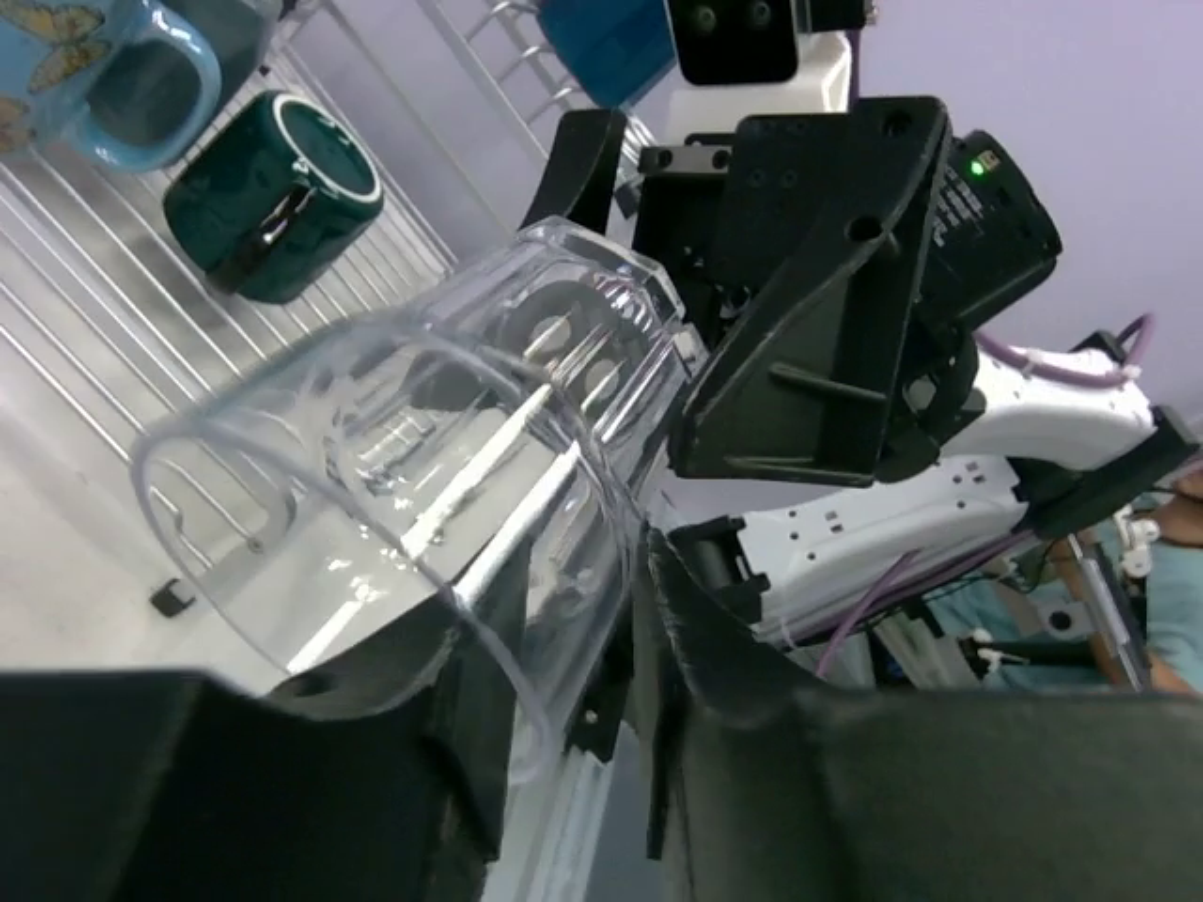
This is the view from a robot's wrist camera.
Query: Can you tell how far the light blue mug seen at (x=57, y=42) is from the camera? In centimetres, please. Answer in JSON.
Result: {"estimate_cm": 28.9}
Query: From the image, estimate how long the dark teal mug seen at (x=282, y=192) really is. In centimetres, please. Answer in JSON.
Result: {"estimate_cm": 11.6}
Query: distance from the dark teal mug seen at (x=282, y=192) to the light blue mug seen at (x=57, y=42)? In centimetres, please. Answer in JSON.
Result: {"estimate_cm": 10.1}
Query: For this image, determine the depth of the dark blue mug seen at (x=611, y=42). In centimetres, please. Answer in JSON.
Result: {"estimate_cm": 45.9}
